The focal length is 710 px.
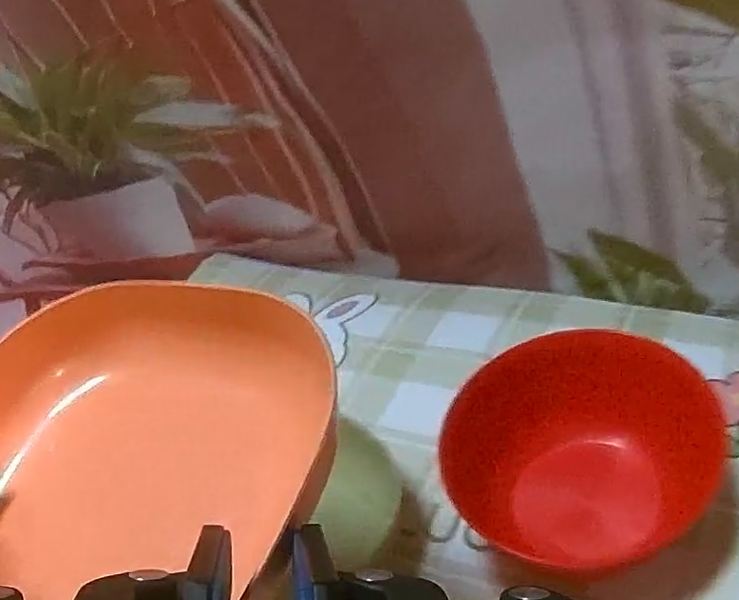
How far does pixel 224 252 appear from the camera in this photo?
0.577m

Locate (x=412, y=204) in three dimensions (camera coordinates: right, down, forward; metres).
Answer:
(0.029, -0.063, 0.469)

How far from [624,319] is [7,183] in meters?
0.501

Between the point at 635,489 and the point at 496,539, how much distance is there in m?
0.079

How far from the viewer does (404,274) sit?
527 millimetres

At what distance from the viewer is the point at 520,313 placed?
1.375 feet

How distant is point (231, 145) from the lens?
1.557 feet

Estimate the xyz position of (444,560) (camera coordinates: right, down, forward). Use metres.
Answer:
(0.036, 0.114, 0.301)

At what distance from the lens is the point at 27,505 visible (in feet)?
0.640

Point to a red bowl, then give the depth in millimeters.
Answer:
(580, 445), 322 millimeters

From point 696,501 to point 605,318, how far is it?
0.549ft

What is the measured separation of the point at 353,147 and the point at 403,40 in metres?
0.093

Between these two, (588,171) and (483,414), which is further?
(588,171)

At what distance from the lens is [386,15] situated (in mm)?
360

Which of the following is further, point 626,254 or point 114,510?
point 626,254

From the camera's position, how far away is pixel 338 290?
492 millimetres

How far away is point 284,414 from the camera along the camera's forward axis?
196mm

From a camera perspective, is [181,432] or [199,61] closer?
[181,432]
